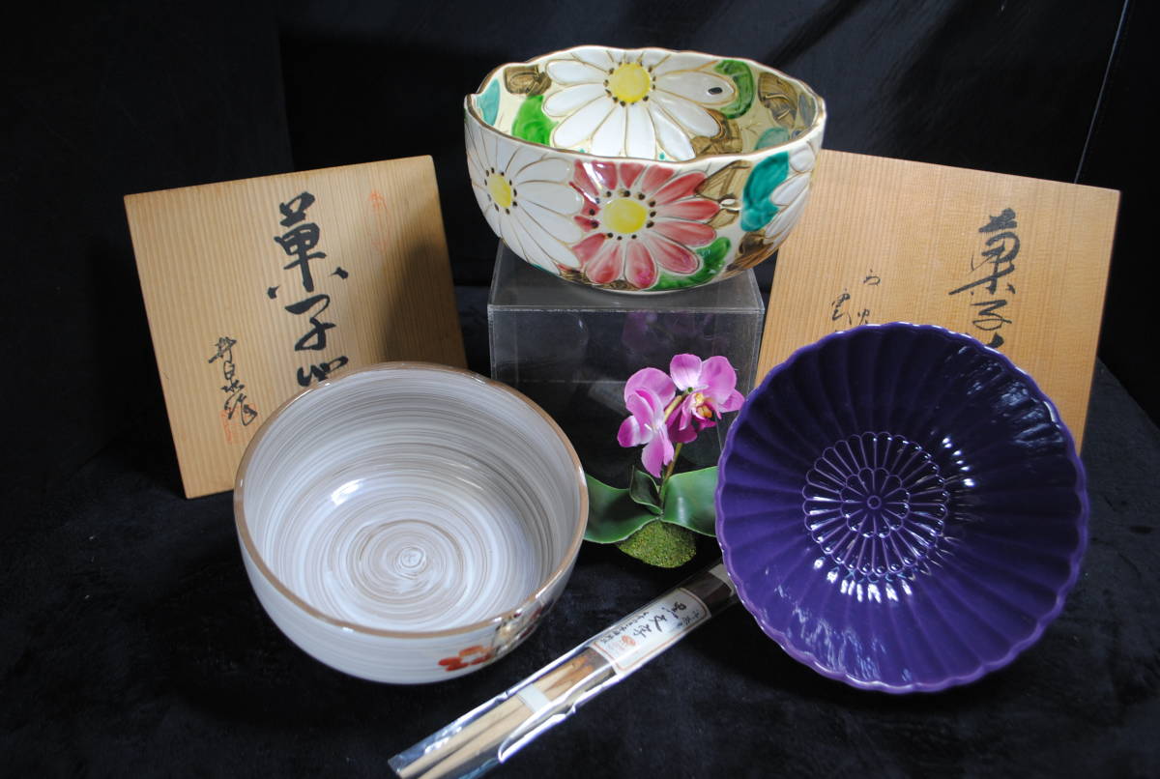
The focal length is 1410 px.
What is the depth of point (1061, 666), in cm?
78.7
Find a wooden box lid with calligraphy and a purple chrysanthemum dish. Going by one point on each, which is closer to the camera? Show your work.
Wooden box lid with calligraphy: at (950, 266), depth ≈ 89.7 cm
Purple chrysanthemum dish: at (901, 506), depth ≈ 78.3 cm
Depths: 78.3 < 89.7
Closer to the camera: purple chrysanthemum dish
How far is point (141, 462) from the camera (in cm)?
90.3
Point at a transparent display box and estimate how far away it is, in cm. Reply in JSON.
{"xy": [610, 349], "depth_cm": 91.3}
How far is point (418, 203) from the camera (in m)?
0.906
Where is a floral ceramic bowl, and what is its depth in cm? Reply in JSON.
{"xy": [642, 164], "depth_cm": 74.5}
